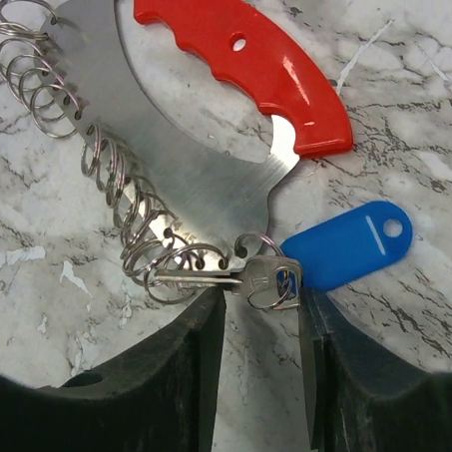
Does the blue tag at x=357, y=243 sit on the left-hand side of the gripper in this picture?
no
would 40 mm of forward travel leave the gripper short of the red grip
yes
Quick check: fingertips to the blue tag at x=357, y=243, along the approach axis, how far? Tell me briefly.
The blue tag at x=357, y=243: 11 mm.
